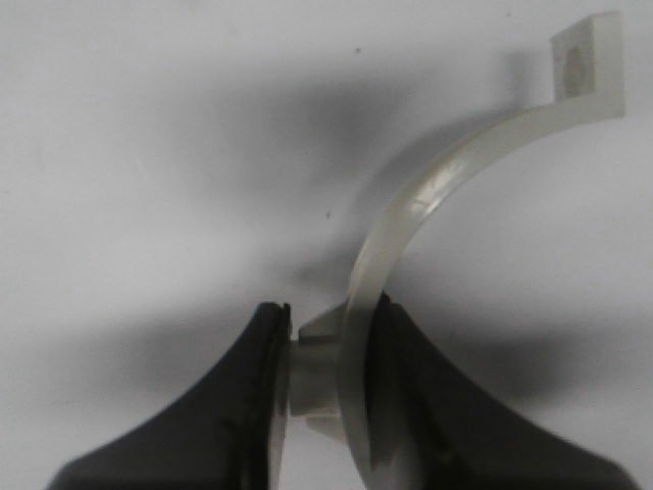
Which sits closer to the camera, the point at [482, 164] or the point at [236, 288], in this frame?
the point at [482, 164]

Depth to the point at [64, 236], please.
14.0 centimeters

If I'm looking through this camera, how far away is the point at [121, 44]?
13.6 centimeters

